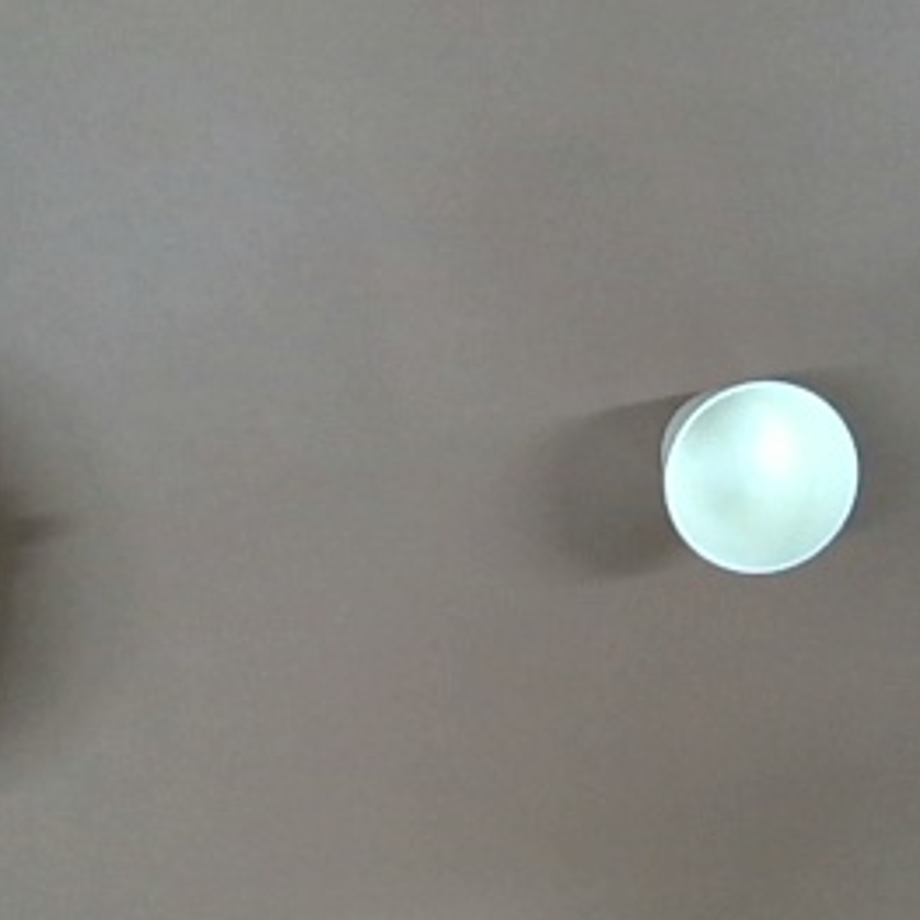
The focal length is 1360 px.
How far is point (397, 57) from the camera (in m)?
0.59
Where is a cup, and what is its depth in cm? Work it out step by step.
Pixel: (760, 460)
Edge pixels: (666, 477), (858, 477)
Apparent span = 858 − 666 = 192 px
Physical span ≈ 7.6 cm
Distance from the camera = focal length × physical span / apparent span = 1360 × 7.6 / 192 = 53.8 cm
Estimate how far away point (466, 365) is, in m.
0.62
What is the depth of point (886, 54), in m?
0.59
